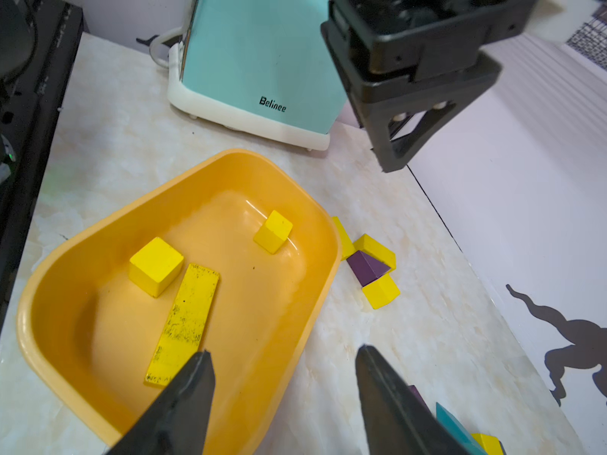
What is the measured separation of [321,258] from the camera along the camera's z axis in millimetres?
291

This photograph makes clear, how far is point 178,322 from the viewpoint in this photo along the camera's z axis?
19.8 cm

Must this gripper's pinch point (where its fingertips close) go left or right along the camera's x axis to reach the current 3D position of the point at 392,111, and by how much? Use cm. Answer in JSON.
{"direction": "right", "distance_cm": 5.1}

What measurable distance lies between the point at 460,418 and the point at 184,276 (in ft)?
1.20

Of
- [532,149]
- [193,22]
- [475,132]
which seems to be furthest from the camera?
[475,132]

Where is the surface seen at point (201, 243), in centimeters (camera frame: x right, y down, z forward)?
(-10.8, 1.6, 26.0)

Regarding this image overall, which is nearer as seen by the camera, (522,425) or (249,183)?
(249,183)

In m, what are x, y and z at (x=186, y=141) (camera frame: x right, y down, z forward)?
(-0.156, -0.106, 0.325)

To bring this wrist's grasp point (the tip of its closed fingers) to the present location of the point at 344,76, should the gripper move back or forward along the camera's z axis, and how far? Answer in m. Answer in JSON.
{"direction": "forward", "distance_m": 0.049}

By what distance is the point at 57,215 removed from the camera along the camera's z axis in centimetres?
20.4

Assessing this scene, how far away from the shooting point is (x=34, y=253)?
0.603 ft

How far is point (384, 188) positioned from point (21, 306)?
552 millimetres

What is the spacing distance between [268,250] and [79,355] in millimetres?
183

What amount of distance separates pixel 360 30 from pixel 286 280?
0.771 ft

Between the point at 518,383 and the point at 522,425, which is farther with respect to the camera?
the point at 518,383

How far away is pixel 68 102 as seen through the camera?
262mm

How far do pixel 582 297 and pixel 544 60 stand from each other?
41.8 cm

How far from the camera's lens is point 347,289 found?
34.7cm

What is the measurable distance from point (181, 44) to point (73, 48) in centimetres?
13.8

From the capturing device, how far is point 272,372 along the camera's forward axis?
191 mm

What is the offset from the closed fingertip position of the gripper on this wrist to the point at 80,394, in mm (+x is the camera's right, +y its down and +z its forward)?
(-103, 29, 23)

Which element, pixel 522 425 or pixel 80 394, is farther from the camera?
pixel 522 425

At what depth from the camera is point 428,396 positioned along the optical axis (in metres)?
0.33

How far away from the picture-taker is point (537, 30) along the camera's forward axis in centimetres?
14.7

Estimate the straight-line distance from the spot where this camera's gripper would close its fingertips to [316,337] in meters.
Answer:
0.20

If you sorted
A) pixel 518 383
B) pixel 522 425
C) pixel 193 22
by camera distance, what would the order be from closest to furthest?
pixel 193 22 < pixel 522 425 < pixel 518 383

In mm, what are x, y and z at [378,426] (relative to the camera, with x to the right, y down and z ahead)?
(21, 54, 77)
